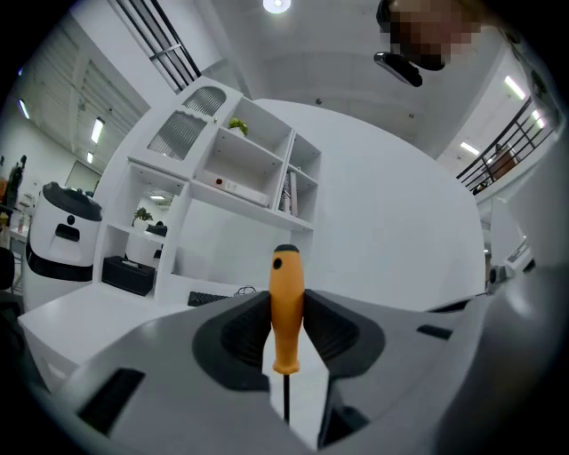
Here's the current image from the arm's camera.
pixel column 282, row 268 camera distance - 10.5 cm
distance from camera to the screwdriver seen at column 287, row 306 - 9.8 cm
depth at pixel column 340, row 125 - 136.7 cm
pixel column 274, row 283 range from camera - 10.4 cm
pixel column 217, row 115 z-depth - 50.1 cm
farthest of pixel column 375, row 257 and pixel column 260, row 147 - pixel column 375, row 257
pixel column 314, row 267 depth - 97.0 cm
